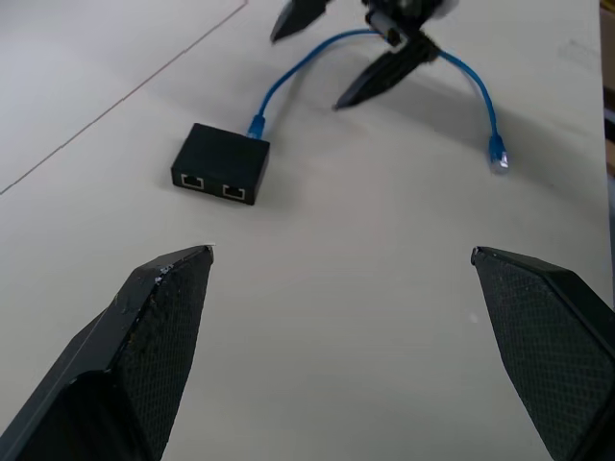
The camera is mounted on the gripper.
Q1. Range to the spot at (x=403, y=48)?
(1) 258 millimeters
(2) 484 millimeters
A1. (1) 258 millimeters

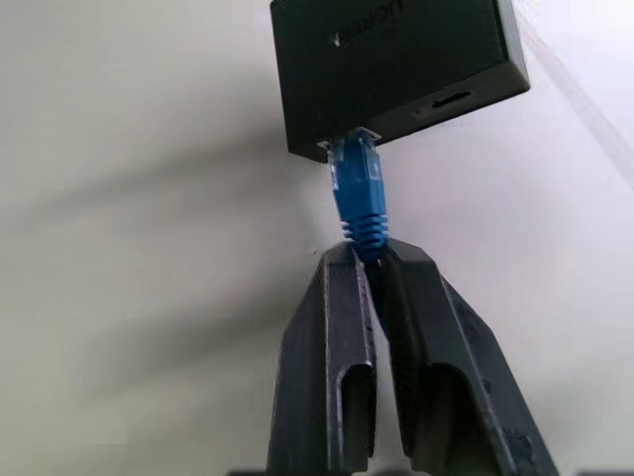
Q2. Range to the spot at (x=276, y=40)?
(1) 56 millimeters
(2) 16 millimeters
(3) 104 millimeters
(4) 30 millimeters
A2. (3) 104 millimeters

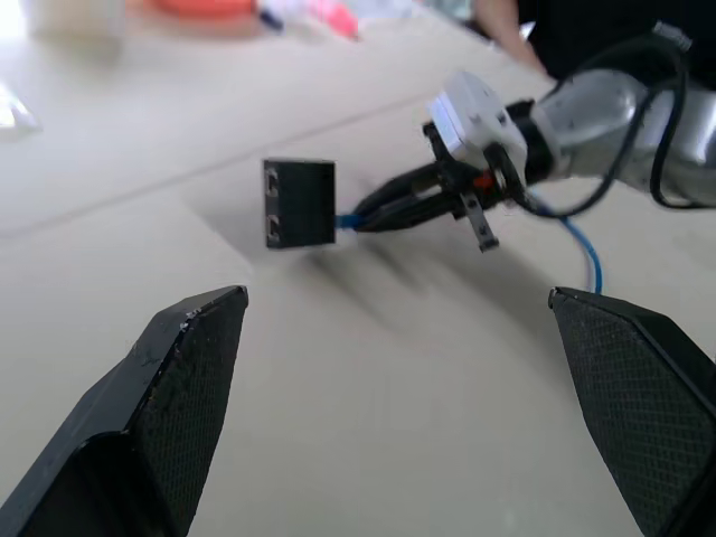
Q3. Range to the spot at (x=660, y=377)?
(1) 239 millimeters
(2) 34 millimeters
(3) 125 millimeters
(4) 66 millimeters
A3. (4) 66 millimeters

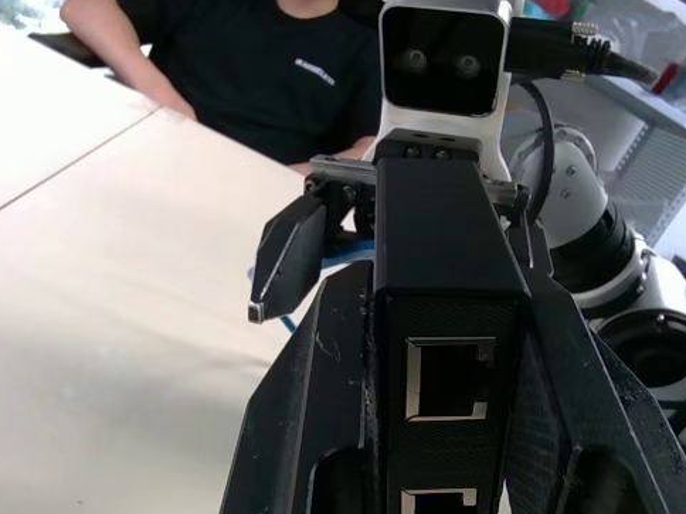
Q4. Range to the spot at (x=292, y=242)?
(1) 167 millimeters
(2) 83 millimeters
(3) 41 millimeters
A4. (1) 167 millimeters

